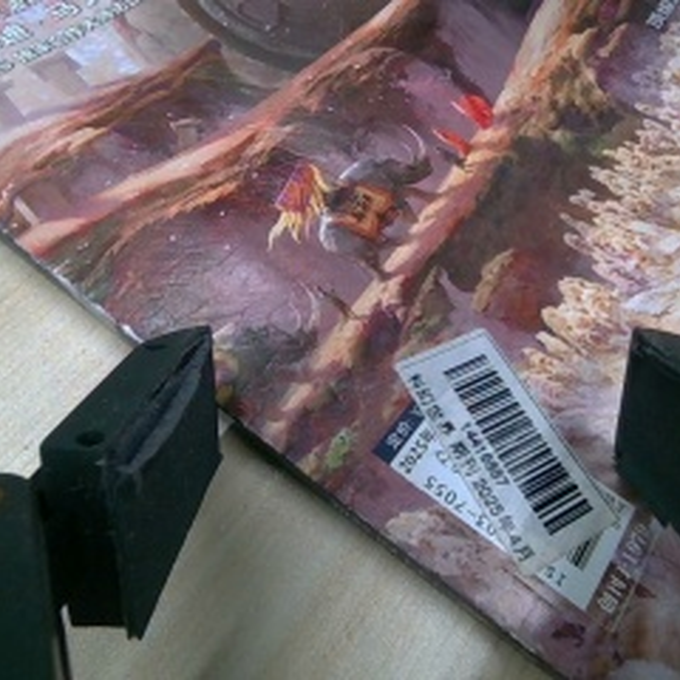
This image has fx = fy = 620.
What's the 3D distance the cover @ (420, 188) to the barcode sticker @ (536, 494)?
7.7 cm
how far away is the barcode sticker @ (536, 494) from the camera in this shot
11.8 cm
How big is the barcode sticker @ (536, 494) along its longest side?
4.7 cm
